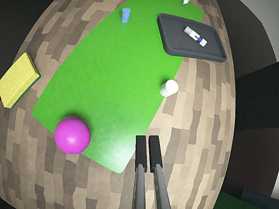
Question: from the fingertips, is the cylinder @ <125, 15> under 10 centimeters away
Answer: Nope

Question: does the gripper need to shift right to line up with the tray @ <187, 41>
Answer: Yep

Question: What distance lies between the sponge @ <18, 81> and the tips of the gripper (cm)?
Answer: ~24.4 centimeters

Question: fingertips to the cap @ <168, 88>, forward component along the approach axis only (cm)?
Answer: ~10.9 centimeters

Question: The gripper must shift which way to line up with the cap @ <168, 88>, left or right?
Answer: Right

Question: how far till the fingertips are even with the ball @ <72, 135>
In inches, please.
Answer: ~0.6 inches

